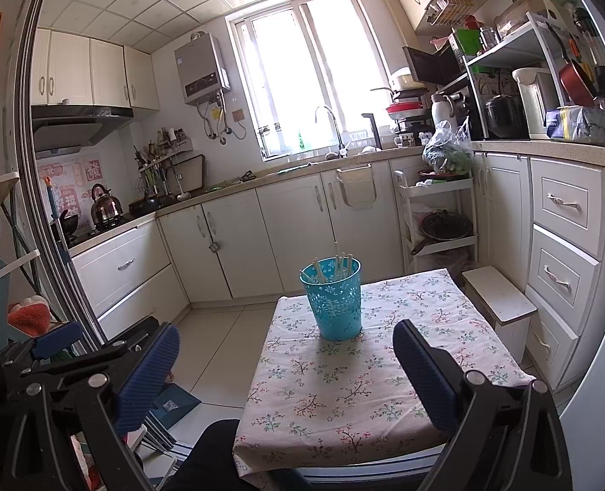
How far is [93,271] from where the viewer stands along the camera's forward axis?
1.017m

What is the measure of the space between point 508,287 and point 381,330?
63.8 cm

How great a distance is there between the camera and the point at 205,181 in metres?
1.935

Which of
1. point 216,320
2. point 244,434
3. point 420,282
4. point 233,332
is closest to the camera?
point 244,434

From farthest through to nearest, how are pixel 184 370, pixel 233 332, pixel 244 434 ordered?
1. pixel 233 332
2. pixel 184 370
3. pixel 244 434

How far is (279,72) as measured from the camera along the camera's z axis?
1.719m

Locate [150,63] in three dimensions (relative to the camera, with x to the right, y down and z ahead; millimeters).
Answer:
(-1338, -1669, 1659)

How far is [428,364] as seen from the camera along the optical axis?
3.24 inches

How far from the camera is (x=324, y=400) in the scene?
1.328 feet

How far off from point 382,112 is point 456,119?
691 mm

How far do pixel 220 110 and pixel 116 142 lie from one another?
100.8 centimetres

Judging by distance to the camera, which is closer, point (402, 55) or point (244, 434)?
point (244, 434)

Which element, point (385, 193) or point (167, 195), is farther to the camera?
point (167, 195)

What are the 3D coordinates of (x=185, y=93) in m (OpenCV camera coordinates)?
(-0.860, -1.160, 1.611)

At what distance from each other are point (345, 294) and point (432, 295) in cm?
27.7

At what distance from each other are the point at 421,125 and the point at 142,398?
1.742m

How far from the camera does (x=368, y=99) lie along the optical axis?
1681mm

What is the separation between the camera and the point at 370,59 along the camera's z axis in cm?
156.9

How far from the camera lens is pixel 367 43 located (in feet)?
4.997

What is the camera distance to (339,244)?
1.453 metres

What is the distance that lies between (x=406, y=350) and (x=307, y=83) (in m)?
2.052

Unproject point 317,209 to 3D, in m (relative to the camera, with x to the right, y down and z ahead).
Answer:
(0.080, -0.195, 1.406)
